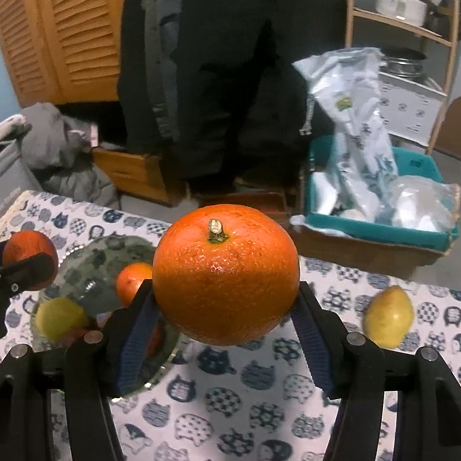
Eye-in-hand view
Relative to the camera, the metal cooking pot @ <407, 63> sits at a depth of 527 mm.
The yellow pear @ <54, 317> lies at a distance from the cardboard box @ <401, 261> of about 652 mm.
